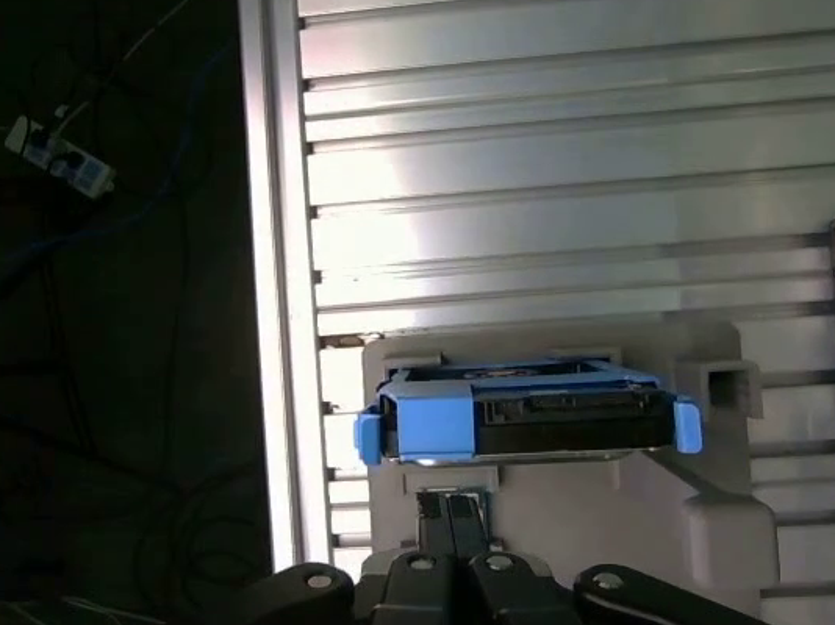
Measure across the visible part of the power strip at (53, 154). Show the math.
Physical size ≈ 24.6 cm
Edges: (11, 129), (111, 190)
Size in pixels = √((111 - 11)² + (190 - 129)²) = 117 px
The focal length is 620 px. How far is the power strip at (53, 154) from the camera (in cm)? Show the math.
Distance from the camera = focal length · physical size / size in pixels = 620 · 24.6 / 117 = 130.4 cm
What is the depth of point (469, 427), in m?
0.21
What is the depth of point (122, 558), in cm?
122.6
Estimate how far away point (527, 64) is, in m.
0.37
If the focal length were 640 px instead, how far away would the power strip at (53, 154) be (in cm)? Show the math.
Distance from the camera = focal length · physical size / size in pixels = 640 · 24.6 / 117 = 134.6 cm
